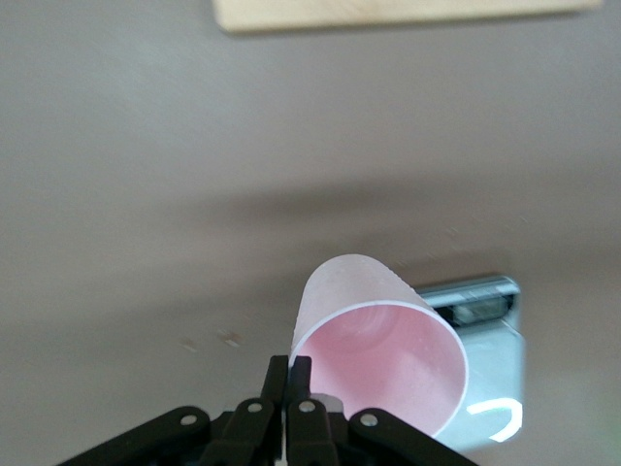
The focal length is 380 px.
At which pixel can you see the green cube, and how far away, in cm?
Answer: I can't spot any green cube.
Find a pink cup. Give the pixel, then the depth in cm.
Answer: (374, 349), 22.4 cm
